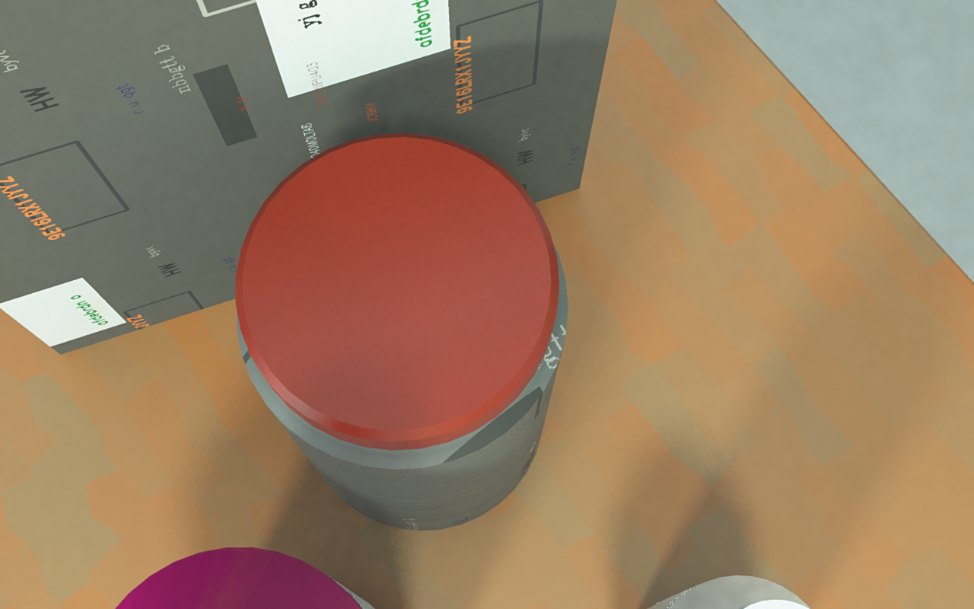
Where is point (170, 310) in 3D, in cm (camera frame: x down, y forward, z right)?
(0.2, 42.3, -10.9)

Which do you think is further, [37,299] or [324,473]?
[37,299]

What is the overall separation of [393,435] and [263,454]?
0.524 ft

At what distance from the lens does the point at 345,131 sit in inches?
13.41

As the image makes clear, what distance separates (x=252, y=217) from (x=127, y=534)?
0.393 feet

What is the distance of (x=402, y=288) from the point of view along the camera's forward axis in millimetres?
279

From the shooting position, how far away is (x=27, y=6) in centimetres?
24.3

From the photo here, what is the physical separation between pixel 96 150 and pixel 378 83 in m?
0.073

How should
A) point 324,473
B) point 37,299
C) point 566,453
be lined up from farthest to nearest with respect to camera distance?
point 566,453, point 37,299, point 324,473

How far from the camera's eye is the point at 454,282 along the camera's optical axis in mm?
279

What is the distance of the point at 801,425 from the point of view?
422 millimetres

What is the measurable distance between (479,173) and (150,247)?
129 millimetres

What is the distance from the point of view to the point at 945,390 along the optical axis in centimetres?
42.6

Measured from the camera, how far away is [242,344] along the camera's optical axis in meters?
0.295

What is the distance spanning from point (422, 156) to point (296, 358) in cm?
5.6

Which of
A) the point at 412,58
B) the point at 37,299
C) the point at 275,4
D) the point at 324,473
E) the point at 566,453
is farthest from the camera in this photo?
the point at 566,453

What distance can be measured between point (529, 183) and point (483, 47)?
0.352 ft

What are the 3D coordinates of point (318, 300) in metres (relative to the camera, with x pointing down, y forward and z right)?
(-0.001, 0.278, -0.038)

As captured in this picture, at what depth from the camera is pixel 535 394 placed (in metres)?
0.291

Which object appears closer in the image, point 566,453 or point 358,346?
point 358,346

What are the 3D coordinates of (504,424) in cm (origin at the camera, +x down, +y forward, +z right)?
(2.8, 28.9, 0.4)

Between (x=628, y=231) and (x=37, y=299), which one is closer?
(x=37, y=299)

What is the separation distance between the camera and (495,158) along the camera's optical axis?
0.394 m
